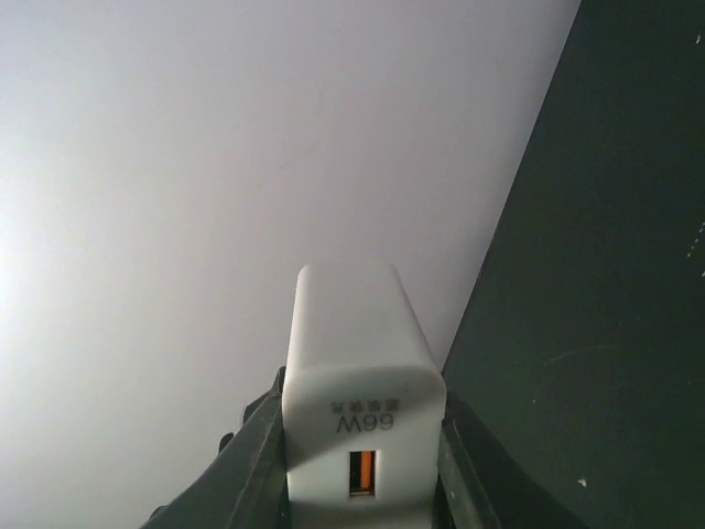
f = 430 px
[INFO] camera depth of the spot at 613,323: 389 millimetres.
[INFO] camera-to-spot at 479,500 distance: 61 millimetres.
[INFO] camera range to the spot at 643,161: 409 millimetres.
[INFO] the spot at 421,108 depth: 619 millimetres.
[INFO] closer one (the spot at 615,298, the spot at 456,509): The spot at 456,509.
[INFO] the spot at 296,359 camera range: 74 millimetres.
